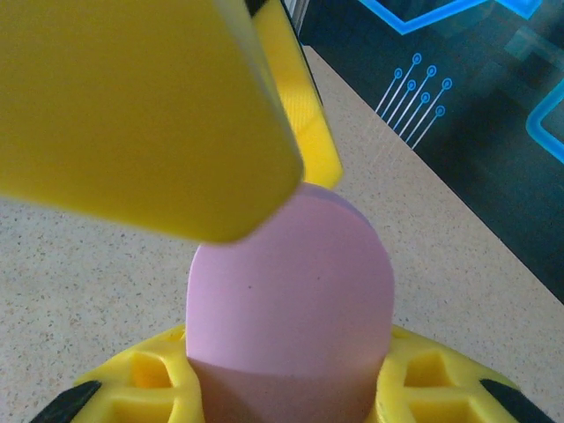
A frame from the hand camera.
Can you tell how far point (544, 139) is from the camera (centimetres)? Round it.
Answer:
47 cm
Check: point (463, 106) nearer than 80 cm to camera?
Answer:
yep
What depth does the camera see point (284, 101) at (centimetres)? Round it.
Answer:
11 cm
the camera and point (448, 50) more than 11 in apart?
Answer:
yep
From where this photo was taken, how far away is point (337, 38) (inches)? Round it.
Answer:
29 in
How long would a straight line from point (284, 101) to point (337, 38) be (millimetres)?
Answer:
718 mm
